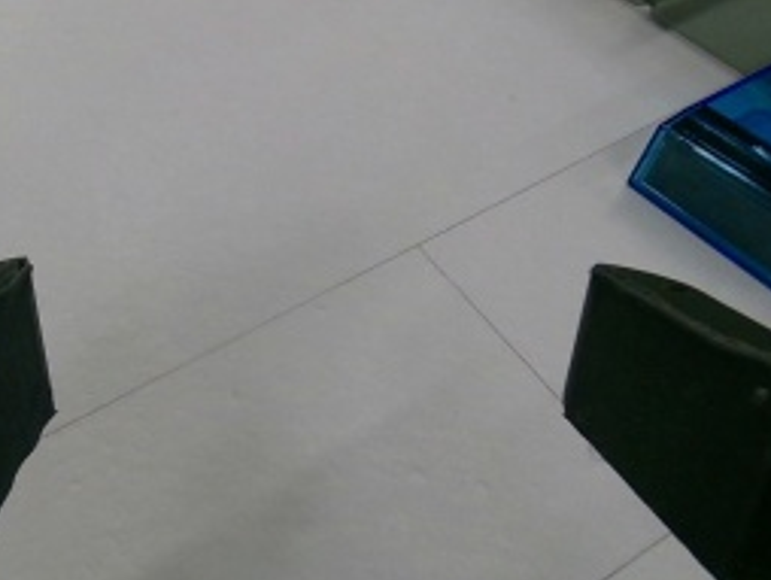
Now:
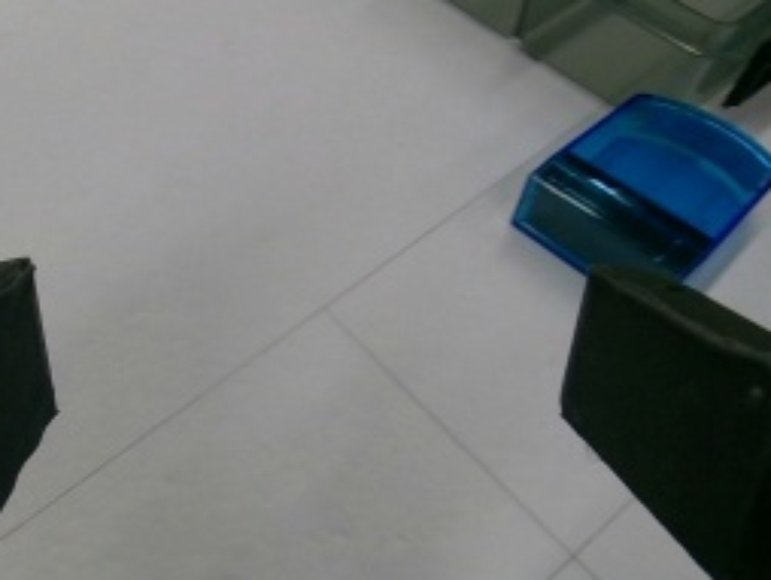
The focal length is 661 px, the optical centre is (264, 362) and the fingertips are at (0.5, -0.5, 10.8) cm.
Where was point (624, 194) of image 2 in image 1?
[769, 152]
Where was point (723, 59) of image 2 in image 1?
out of view
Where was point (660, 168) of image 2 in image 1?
out of view
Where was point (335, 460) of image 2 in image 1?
[417, 395]
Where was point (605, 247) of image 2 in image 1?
[737, 208]
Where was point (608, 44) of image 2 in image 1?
[750, 17]
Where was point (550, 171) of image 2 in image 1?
[685, 125]
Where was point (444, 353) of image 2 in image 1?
[544, 302]
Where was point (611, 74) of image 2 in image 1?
[752, 48]
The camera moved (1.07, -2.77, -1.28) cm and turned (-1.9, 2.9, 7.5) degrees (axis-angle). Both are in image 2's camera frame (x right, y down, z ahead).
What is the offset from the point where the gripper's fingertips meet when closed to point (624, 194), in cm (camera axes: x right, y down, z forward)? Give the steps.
Match in image 1: (769, 152)
Lens distortion: small
Without the rotation = (769, 152) rotated by (1.9, -2.9, -7.5) degrees = (692, 75)
Shift in y = 75 − 194 = -119 px
Pixels from centre = 75 − 362 = -287 px
Depth = (focal length × move down − pixels from centre × move ahead) ÷ shift = (661 × (-2.77) − (-287) × (-1.28)) ÷ (-119) = (-1830.97 − 367.36) ÷ (-119) = -2198.33 ÷ (-119) = 18.5 cm
Right of the camera = (x − centre x) × depth ÷ focal length = (624 − 264) × 18.5 ÷ 661 = 10.1 cm
Down from the camera = (y − centre y) × depth ÷ focal length = (194 − 362) × 18.5 ÷ 661 = -4.7 cm
From the fingertips = (right, down, depth) − fingertips = (10.1, -4.7, 18.5) − (0.5, -0.5, 10.8) = (9.6, -4.2, 7.7) cm
Would closing now pinch that exact spot? no
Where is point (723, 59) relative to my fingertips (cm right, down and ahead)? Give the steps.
Match in image 1: out of view, so can't triangulate
Depth by eye ≈ 20.8 cm
Right of the camera ≈ 14.6 cm
Down from the camera ≈ -9.6 cm
From the fingertips = (right, down, depth) − fingertips = (14.6, -9.6, 20.8) − (0.5, -0.5, 10.8) = (14.1, -9.1, 10.0) cm
Would closing now pinch that exact spot? no
